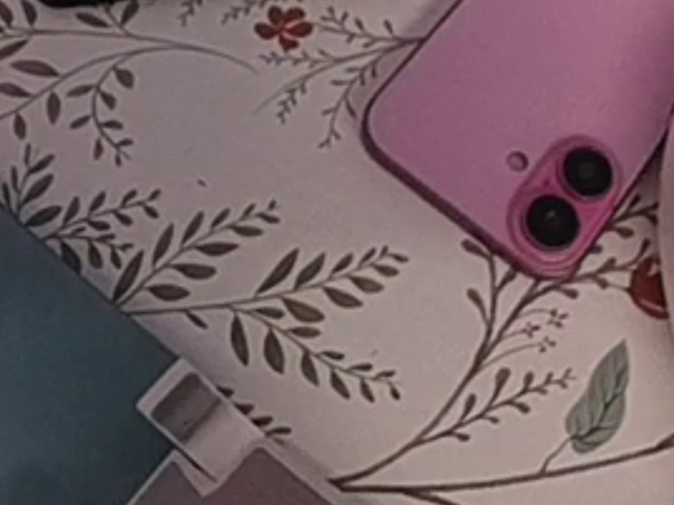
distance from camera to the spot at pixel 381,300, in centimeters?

About 22.1 cm.

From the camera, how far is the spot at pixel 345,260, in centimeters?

The spot at pixel 345,260 sits about 22.3 cm away.

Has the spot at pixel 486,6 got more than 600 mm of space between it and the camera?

no

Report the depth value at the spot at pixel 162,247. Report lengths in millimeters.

The spot at pixel 162,247 sits about 221 mm away.

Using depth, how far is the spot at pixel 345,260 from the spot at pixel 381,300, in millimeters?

roughly 14 mm

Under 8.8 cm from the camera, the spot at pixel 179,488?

no

